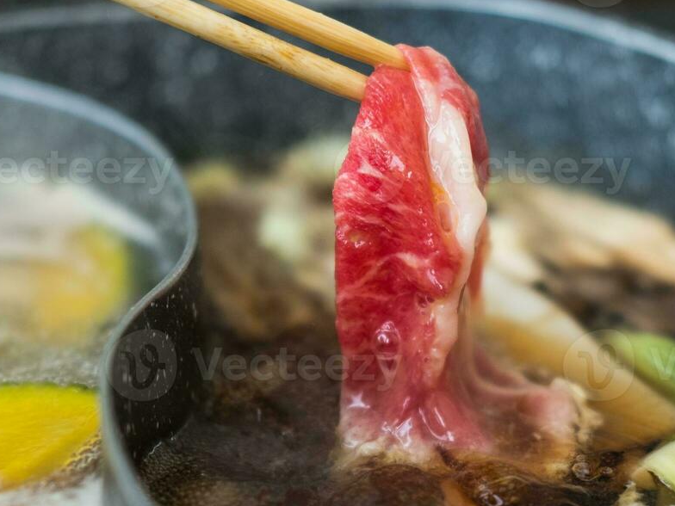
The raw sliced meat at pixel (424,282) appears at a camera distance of 15.7 in.
